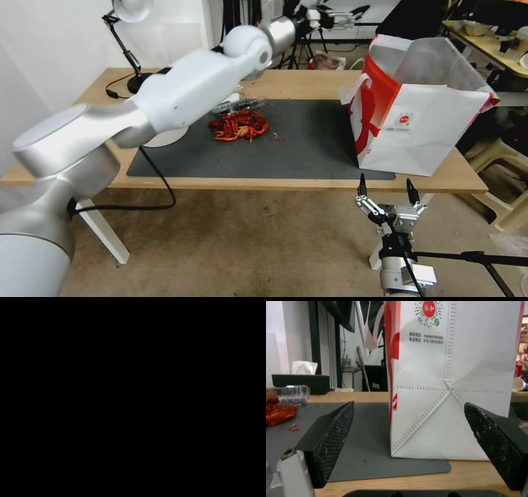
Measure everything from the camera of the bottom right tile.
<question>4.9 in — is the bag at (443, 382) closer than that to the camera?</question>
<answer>no</answer>
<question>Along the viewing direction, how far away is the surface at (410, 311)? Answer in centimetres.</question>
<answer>About 20.6 cm.</answer>
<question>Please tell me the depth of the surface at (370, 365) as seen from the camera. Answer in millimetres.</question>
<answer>Depth: 2638 mm.</answer>
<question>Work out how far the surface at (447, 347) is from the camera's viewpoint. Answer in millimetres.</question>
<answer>It's roughly 215 mm from the lens.</answer>
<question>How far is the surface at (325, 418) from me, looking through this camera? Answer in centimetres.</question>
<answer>The depth is 9.1 cm.</answer>
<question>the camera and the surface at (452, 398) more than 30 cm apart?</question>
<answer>no</answer>
